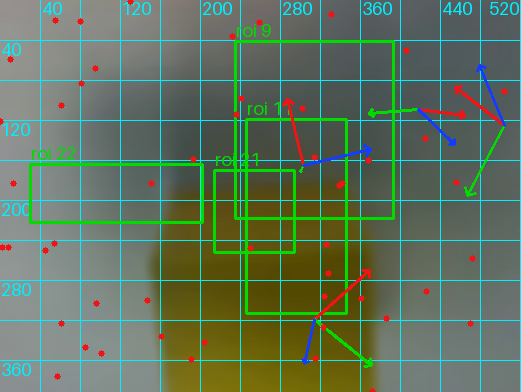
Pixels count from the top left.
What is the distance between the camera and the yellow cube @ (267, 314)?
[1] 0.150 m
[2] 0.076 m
1
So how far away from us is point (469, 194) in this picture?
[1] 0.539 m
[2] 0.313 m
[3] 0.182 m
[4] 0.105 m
3
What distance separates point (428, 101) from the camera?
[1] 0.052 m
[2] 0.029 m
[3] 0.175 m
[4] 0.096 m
3
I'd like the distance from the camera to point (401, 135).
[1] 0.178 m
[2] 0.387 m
1
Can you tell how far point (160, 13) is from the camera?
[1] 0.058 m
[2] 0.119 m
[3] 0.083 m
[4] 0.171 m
4
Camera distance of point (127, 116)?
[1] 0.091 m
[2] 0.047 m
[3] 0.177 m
3
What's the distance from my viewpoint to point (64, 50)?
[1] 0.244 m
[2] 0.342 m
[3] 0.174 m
3
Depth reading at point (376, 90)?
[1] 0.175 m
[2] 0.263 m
1
